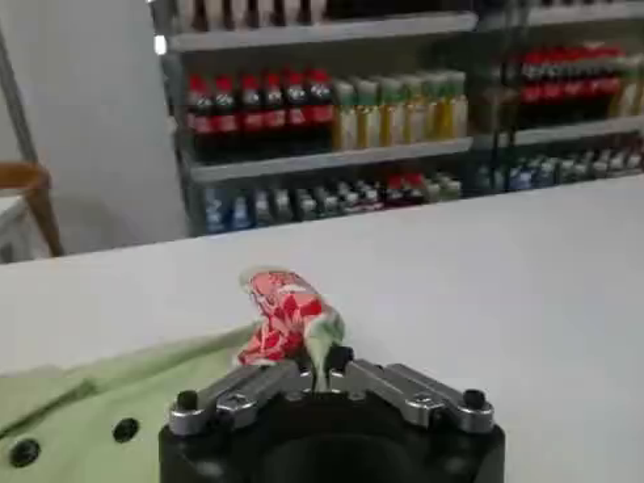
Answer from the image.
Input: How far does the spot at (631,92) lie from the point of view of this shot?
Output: 153.5 centimetres.
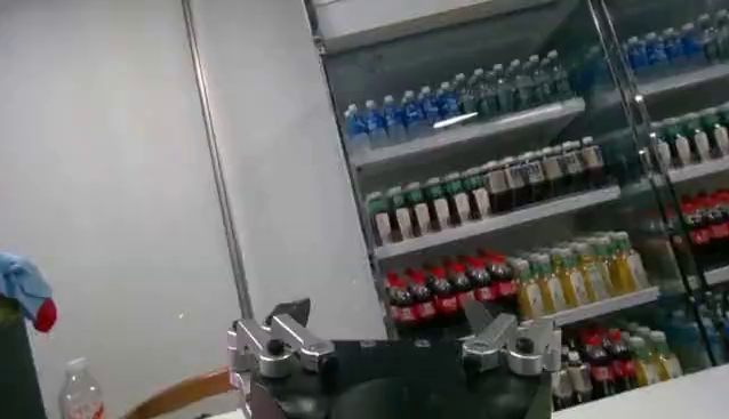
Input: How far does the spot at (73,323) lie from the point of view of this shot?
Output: 181.5 centimetres.
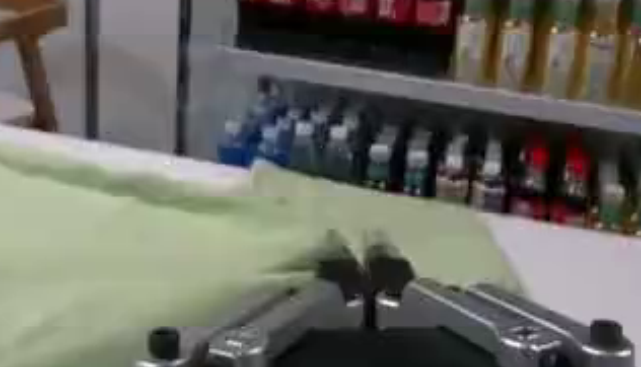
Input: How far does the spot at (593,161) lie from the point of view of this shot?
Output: 129.3 centimetres.
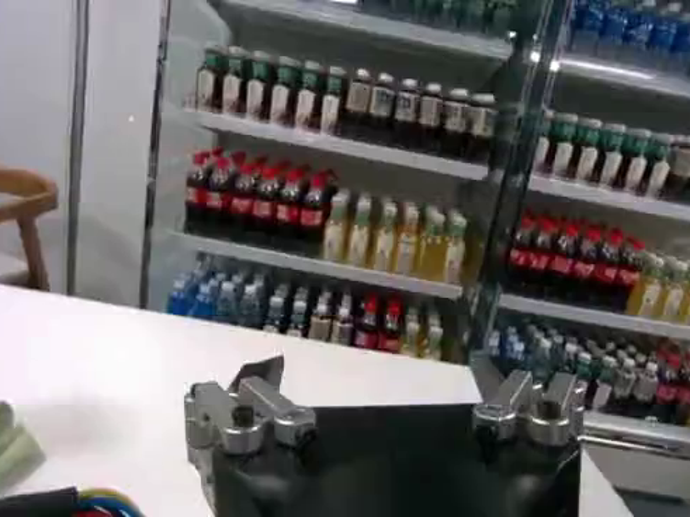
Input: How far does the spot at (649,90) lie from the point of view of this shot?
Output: 129.7 centimetres.
